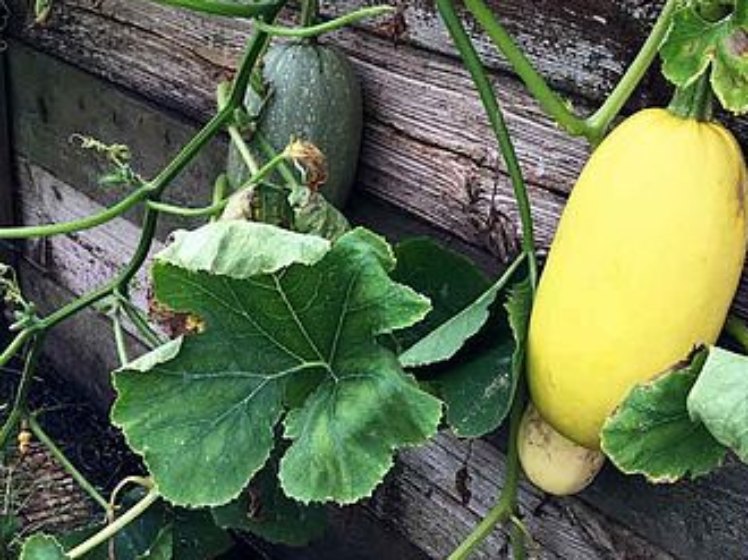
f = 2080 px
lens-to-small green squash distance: 1.7 meters
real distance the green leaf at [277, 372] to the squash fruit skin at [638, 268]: 0.3 meters
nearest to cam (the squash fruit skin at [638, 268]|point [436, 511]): the squash fruit skin at [638, 268]
